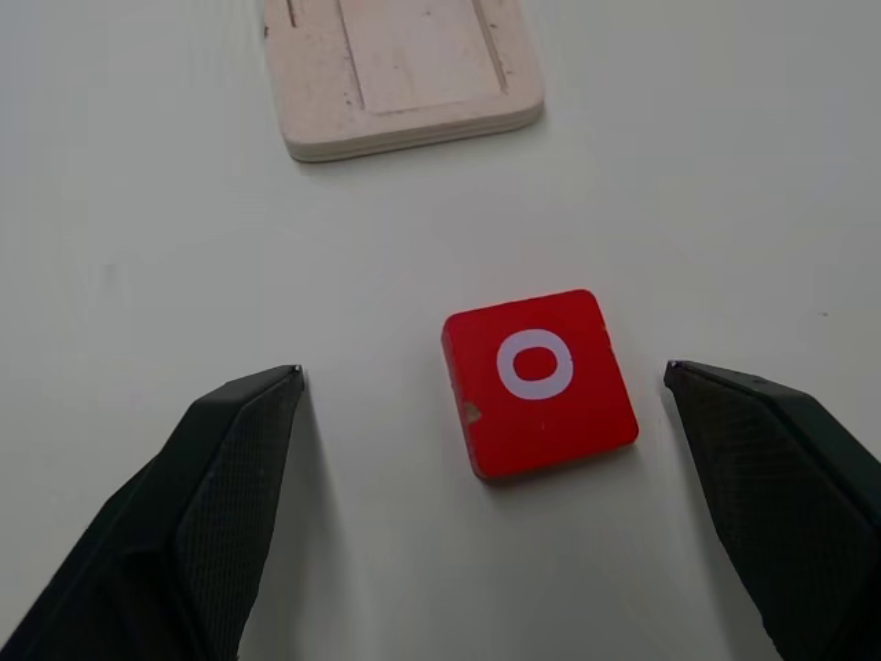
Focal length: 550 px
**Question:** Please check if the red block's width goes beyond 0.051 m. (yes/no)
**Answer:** No

